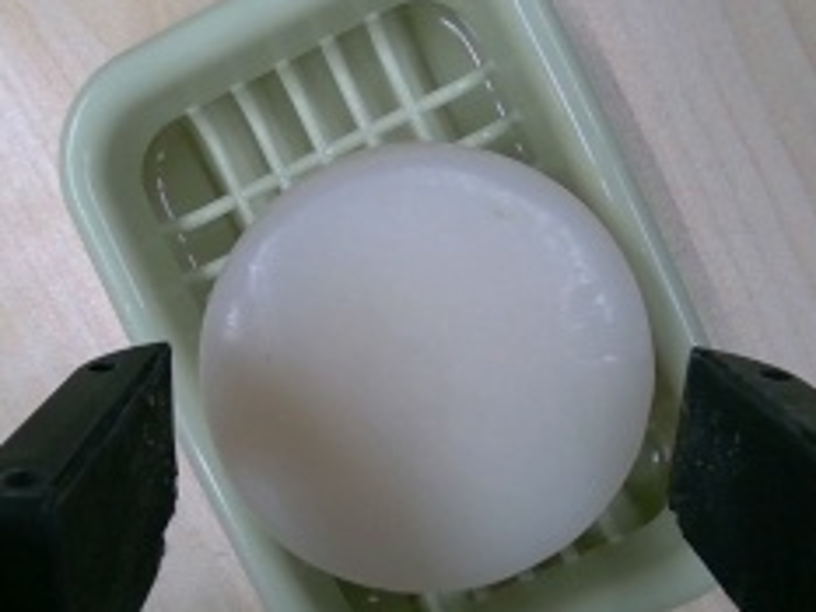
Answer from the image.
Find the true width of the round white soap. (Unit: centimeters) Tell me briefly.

I'd put it at 6.2 cm.

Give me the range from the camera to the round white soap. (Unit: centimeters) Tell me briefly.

I'd say 10.2 cm.

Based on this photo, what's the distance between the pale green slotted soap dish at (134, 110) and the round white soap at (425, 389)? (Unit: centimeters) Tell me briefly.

roughly 6.5 cm

